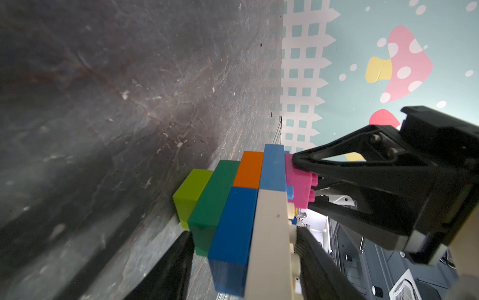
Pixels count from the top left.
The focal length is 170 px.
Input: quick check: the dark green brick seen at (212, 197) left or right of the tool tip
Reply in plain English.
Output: The dark green brick seen at (212, 197) is positioned to the gripper's left.
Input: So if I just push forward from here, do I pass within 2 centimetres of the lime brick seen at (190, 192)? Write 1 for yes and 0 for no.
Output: 0
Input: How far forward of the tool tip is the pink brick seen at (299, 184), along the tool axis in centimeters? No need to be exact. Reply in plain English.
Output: The along-axis distance from the fingertips to the pink brick seen at (299, 184) works out to 5 centimetres.
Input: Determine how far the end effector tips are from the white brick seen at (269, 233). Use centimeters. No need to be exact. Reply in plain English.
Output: The Euclidean distance from the gripper fingertips to the white brick seen at (269, 233) is 2 centimetres.
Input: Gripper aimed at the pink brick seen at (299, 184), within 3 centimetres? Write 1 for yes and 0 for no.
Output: 0
